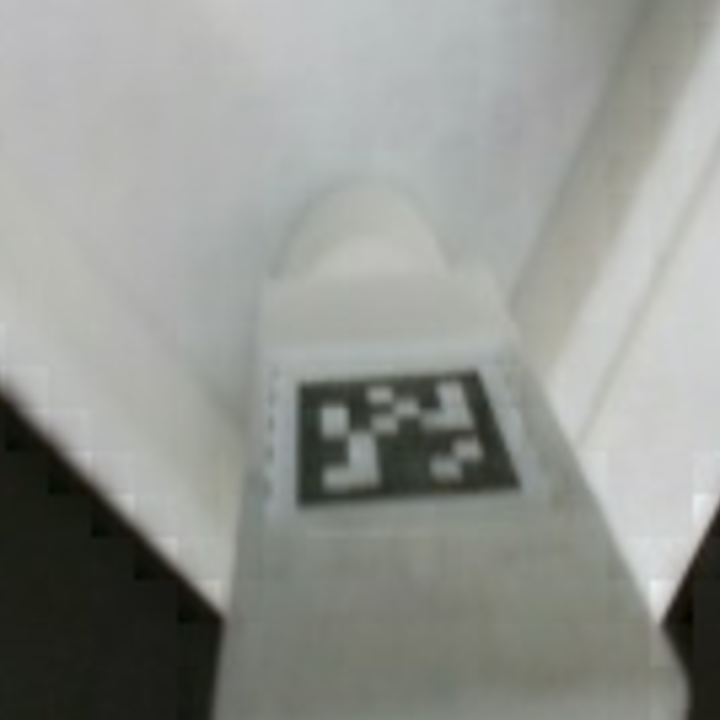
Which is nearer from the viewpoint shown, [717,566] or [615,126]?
[615,126]

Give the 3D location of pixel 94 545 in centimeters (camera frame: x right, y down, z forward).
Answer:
(-4.9, 1.9, 15.6)

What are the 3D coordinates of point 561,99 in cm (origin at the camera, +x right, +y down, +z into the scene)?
(3.4, -2.5, 14.5)

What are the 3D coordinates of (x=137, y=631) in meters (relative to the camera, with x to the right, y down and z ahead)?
(-0.042, 0.029, 0.160)

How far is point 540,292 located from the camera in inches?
5.58

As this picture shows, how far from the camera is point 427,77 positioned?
0.472 ft

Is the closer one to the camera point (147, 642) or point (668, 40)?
point (668, 40)

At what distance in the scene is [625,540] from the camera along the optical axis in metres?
0.130

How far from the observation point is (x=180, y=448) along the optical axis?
13.7 centimetres

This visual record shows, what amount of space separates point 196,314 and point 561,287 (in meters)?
0.063

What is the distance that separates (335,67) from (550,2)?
0.036m

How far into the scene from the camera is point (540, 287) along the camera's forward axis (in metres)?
0.142

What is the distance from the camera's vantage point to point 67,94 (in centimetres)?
14.2

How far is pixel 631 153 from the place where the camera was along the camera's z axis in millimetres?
127

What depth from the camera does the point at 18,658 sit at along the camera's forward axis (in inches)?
6.29

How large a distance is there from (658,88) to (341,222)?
0.051m

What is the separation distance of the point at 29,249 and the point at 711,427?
0.108 meters

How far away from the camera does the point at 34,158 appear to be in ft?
0.472

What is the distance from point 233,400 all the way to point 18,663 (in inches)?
2.00

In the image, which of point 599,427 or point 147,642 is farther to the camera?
point 147,642
